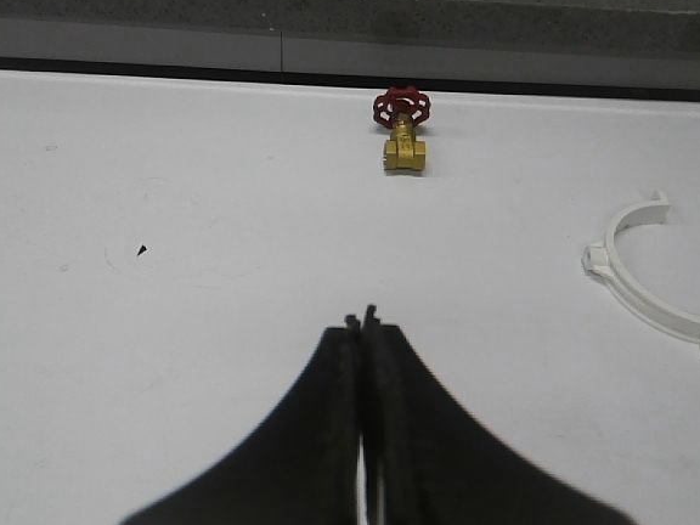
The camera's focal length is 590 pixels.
The distance from the camera to point (x=687, y=56) is 56.3 cm.
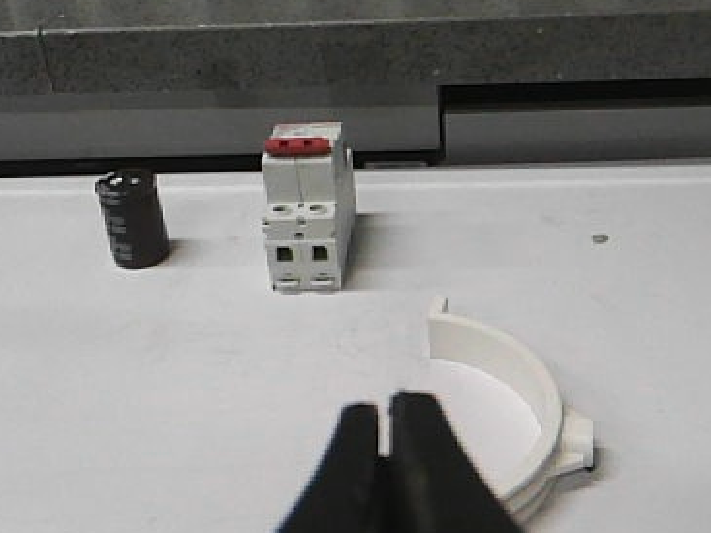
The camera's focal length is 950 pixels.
The distance from the camera to point (x=252, y=140) is 58.5 cm.
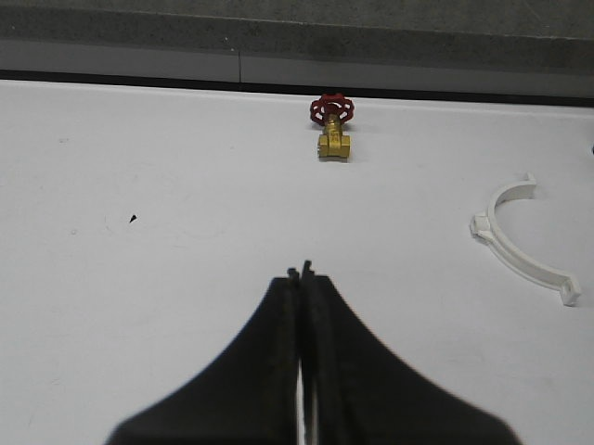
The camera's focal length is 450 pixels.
The distance from the camera to point (x=323, y=278) is 12.0 cm.
